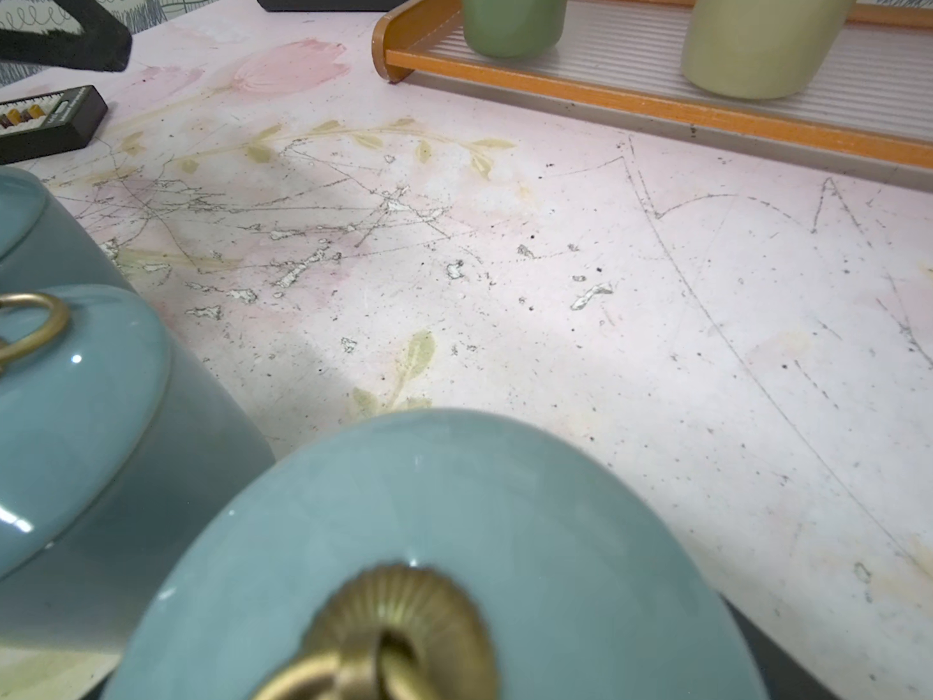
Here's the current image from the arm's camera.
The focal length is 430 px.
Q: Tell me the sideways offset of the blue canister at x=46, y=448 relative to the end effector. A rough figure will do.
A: left 8 cm
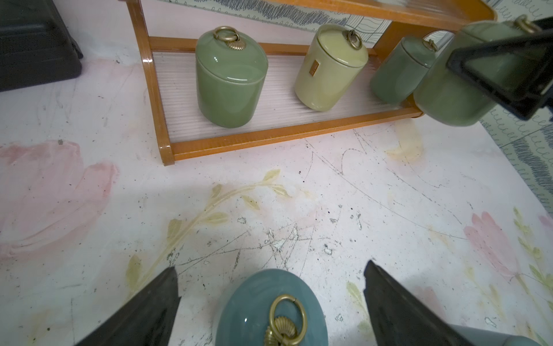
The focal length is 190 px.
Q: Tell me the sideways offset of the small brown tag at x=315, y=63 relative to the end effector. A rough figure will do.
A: right 6 cm
